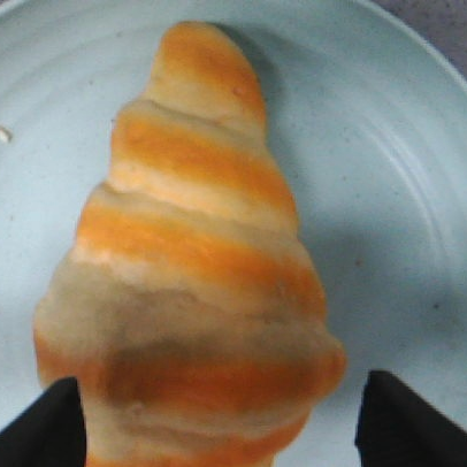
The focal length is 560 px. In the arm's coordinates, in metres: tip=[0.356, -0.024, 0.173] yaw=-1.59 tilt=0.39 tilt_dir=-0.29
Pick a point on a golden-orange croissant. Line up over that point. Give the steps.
Golden-orange croissant: at (182, 309)
Where the gripper would land: (225, 402)
Error right in the image ≈ -0.008 m
Error up in the image ≈ 0.021 m
Image right, in the arm's axes = (cos(yaw), sin(yaw)) = (cos(-1.59), sin(-1.59)) = (-0.019, -1.000)
Image up, in the arm's axes = (-sin(yaw), cos(yaw)) = (1.000, -0.019)
Move = error right · image right + error up · image up = -0.008 · (-0.019, -1.000) + 0.021 · (1.000, -0.019) = (0.021, 0.008) m
New position = tip + move = (0.356, -0.024) + (0.021, 0.008) = (0.377, -0.016) m
Distance to move = √(0.021² + 0.008²) = 0.022 m
Lined up already (within 0.02 m)? 0.022 ≥ 0.02, so no
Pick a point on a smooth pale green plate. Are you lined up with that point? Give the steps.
Smooth pale green plate: at (422, 235)
Where the gripper would land: (225, 402)
Error right in the image ≈ 0.073 m
Error up in the image ≈ 0.039 m
Image right, in the arm's axes = (cos(yaw), sin(yaw)) = (cos(-1.59), sin(-1.59)) = (-0.019, -1.000)
Image up, in the arm's axes = (-sin(yaw), cos(yaw)) = (1.000, -0.019)
Move = error right · image right + error up · image up = 0.073 · (-0.019, -1.000) + 0.039 · (1.000, -0.019) = (0.038, -0.074) m
New position = tip + move = (0.356, -0.024) + (0.038, -0.074) = (0.394, -0.098) m
Distance to move = √(0.038² + (-0.074)²) = 0.083 m
Lined up (within 0.02 m)? 0.083 ≥ 0.02, so no
